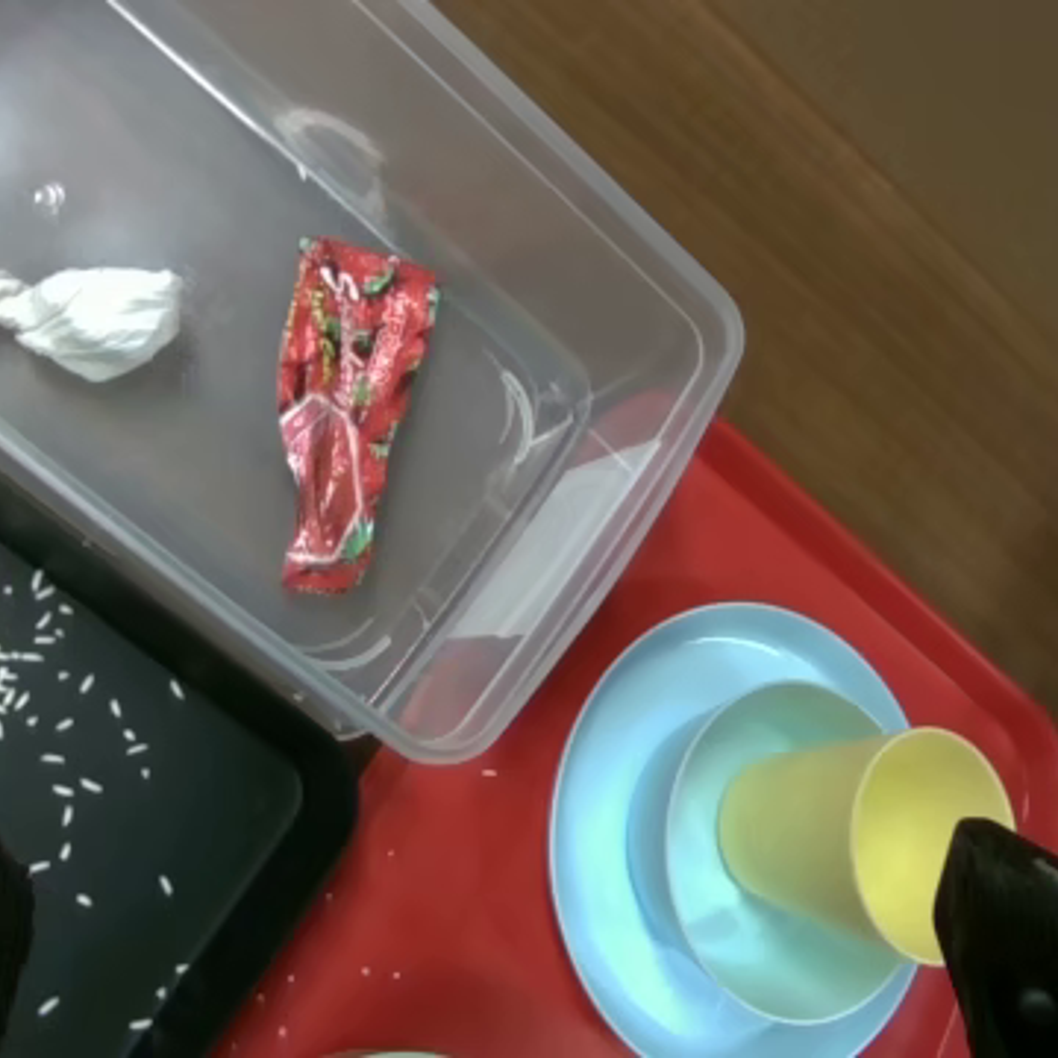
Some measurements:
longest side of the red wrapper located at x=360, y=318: 13.2 centimetres
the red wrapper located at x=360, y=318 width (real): 4.2 centimetres
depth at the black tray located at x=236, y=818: 31.9 centimetres
